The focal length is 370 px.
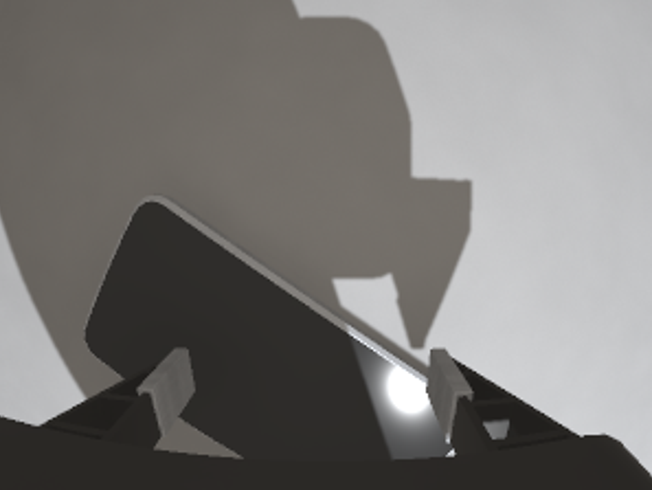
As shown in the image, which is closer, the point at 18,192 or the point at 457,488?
the point at 457,488

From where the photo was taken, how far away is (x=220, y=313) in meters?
0.117

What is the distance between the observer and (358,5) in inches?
4.29

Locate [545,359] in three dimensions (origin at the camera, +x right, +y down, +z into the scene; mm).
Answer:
(88, 43, 124)

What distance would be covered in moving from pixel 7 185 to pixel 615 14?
273 mm

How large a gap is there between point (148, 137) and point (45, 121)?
5.6 cm

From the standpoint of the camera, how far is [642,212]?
11.3 centimetres

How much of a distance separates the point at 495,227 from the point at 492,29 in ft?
0.237

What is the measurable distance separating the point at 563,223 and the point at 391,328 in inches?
2.97

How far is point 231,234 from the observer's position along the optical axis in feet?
0.399

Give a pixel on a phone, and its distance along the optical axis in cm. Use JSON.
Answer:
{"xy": [253, 348], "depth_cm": 11.9}

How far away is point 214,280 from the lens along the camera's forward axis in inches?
4.55

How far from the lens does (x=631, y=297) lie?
0.388 feet

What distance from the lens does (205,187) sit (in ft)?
0.393

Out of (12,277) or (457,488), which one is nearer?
(457,488)

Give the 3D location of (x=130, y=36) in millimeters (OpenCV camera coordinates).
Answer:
(-73, -82, 112)

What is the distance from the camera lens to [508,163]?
0.375ft
